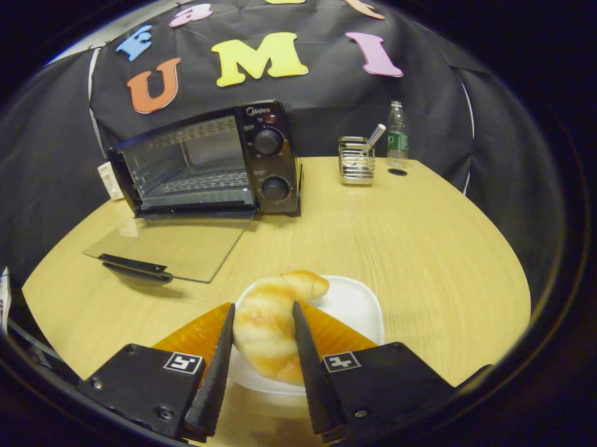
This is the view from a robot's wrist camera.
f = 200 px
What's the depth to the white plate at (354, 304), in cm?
17.1 cm

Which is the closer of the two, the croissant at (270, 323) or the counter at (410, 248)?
the croissant

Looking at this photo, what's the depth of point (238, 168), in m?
0.440 m

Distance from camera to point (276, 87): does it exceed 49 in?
nope

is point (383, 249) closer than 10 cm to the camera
nope

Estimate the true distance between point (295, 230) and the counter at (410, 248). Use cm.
16.9 cm

